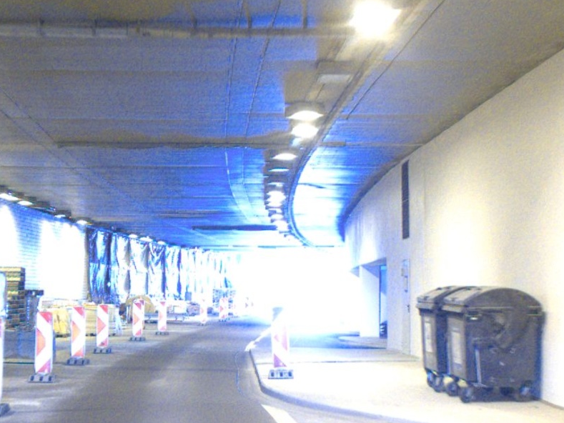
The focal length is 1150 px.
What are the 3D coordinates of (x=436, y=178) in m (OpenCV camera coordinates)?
(3.01, -0.61, 23.18)

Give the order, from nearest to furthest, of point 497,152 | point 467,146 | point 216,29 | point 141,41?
point 216,29 < point 141,41 < point 497,152 < point 467,146

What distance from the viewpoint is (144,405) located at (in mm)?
15791

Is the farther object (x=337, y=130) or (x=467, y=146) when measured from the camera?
(x=337, y=130)

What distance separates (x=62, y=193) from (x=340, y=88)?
20051mm

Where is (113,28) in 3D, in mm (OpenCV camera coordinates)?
(-1920, -1982, 13156)

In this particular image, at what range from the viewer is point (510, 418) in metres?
13.6

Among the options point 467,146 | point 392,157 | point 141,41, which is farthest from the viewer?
point 392,157

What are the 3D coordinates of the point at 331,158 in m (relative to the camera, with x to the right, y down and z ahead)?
(1.10, -1.15, 26.57)

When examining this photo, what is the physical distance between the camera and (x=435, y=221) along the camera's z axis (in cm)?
2320

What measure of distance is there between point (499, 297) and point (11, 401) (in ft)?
22.0

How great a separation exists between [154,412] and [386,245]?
16243mm

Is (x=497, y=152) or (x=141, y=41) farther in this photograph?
(x=497, y=152)

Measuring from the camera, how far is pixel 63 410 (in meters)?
14.9

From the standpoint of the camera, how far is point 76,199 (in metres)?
38.6

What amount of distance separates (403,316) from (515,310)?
1201cm

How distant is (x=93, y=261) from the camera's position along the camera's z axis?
5317 cm

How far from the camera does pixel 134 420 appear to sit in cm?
1379

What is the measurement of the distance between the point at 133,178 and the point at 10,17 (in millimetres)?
18415

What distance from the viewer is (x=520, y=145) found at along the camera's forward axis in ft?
56.1

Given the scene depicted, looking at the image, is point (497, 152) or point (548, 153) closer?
point (548, 153)

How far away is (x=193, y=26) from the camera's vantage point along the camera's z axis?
13245mm

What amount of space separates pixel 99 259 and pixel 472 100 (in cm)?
3827
